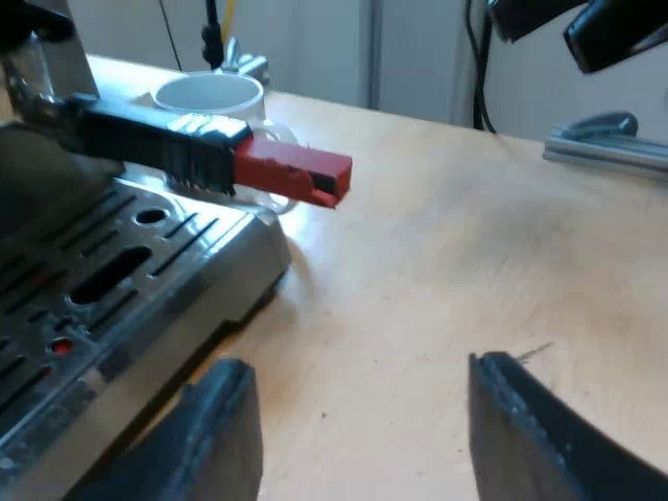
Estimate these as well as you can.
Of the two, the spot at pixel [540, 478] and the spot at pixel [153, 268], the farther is the spot at pixel [153, 268].
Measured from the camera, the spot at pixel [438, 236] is 486 millimetres away.
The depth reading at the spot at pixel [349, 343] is 388 millimetres.
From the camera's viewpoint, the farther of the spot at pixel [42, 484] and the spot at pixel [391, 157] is the spot at pixel [391, 157].
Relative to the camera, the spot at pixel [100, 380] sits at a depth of 291 millimetres.
